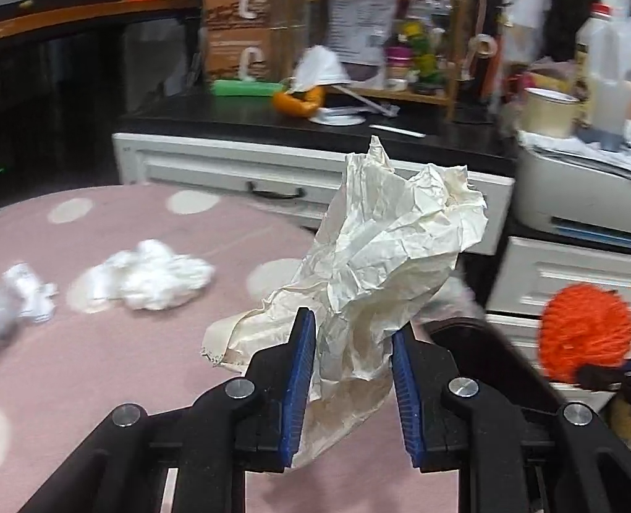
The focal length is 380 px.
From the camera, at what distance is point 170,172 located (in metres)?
0.712

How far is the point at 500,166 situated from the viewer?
21.16 inches

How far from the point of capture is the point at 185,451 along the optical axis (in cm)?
6.1

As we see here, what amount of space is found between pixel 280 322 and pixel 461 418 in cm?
7.3

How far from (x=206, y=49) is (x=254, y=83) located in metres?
0.181

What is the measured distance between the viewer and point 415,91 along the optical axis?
68.3cm

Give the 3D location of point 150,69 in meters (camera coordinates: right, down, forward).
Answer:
(-0.575, -0.610, 1.086)

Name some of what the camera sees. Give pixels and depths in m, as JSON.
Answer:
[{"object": "printer", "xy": [611, 196], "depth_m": 0.460}, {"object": "cluttered black counter", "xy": [240, 112], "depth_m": 0.697}, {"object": "small white wrapper", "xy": [30, 295], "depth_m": 0.294}, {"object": "crumpled cream paper bag", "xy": [395, 233], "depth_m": 0.112}, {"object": "white tissue wad", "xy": [154, 279], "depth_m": 0.292}, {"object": "pink dotted tablecloth", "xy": [73, 394], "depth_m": 0.232}]

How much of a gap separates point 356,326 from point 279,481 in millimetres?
146

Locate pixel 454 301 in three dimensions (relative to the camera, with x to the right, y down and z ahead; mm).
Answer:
(254, 87, 665)

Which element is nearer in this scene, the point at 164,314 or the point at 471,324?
the point at 164,314

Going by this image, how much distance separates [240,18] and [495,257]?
2.513ft

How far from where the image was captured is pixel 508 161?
529mm

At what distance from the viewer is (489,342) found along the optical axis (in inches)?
20.01

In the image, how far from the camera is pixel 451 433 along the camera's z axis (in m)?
0.068

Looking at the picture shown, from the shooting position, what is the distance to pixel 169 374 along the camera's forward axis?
10.22 inches

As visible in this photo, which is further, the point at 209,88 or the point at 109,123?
the point at 109,123

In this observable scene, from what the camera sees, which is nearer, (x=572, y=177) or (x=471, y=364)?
(x=572, y=177)
